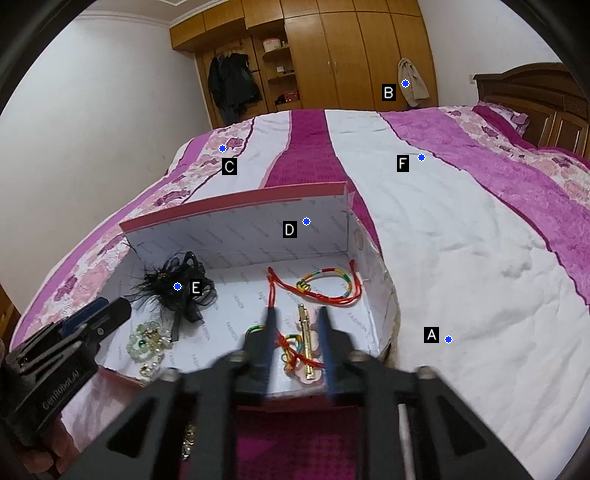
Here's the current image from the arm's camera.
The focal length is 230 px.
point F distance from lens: 19.1in.
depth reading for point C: 37.1in.
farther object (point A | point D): Point D.
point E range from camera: 7.3in.
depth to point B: 65.0in.
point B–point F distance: 83.1in.
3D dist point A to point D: 6.4in.
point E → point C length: 37.7in.
